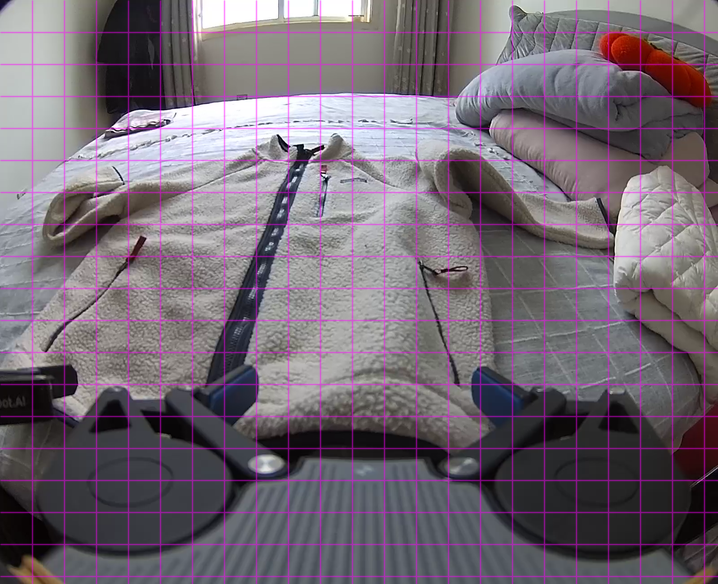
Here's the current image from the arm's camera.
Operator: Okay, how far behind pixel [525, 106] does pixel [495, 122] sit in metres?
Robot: 0.156 m.
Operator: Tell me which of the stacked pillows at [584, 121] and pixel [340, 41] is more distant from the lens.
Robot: Pixel [340, 41].
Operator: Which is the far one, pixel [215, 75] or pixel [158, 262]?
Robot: Pixel [215, 75].
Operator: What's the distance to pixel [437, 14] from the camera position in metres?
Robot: 1.865 m.
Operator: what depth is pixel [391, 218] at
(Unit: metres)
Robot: 0.391 m.
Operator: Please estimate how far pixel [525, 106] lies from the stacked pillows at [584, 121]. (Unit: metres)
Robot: 0.211 m.
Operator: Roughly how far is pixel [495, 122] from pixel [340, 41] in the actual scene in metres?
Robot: 1.949 m.
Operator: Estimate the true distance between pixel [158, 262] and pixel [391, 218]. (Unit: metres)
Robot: 0.291 m.
